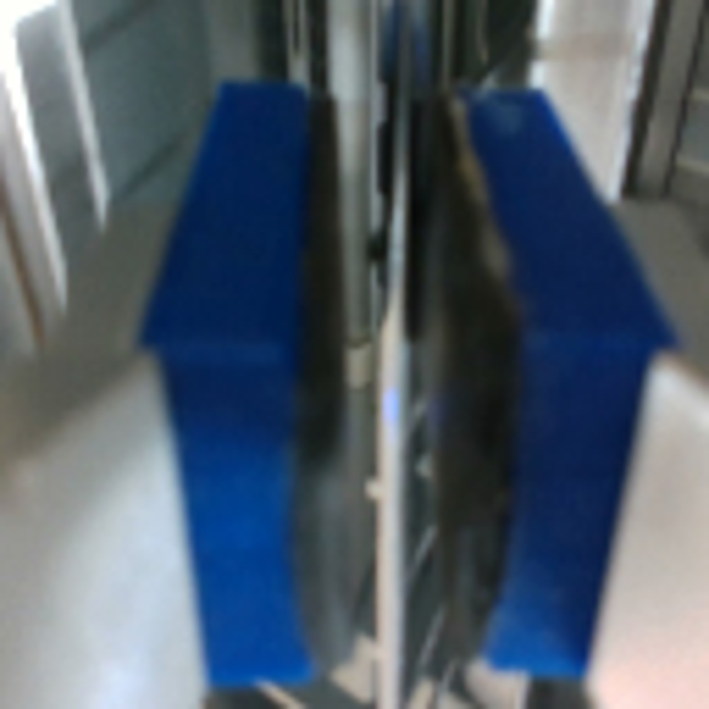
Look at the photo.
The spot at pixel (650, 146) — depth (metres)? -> 0.265 metres
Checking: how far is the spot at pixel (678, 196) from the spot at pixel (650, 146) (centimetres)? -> 1.9 centimetres
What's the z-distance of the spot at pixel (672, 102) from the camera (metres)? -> 0.258 metres
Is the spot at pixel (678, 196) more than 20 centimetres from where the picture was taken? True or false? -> true
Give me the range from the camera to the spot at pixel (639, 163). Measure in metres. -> 0.269 metres
